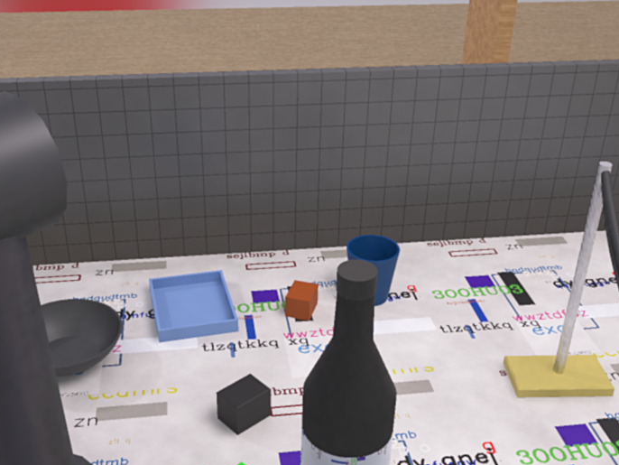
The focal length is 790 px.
Euclidean the bowl at <80, 333>–the bottle at <348, 404>: 498 mm
distance from the surface at <364, 255> to the block at <301, 300>: 121 mm
the surface at <388, 272> to the surface at <614, 130> dist: 517 mm
further back: the bottle at <348, 404> or the block at <301, 300>: the block
range to the bowl at <80, 333>: 991 mm
straight-line distance the surface at <290, 423> to the surface at <557, 139>: 696 mm
farther of the surface at <388, 272> and the surface at <614, 130>: the surface at <614, 130>
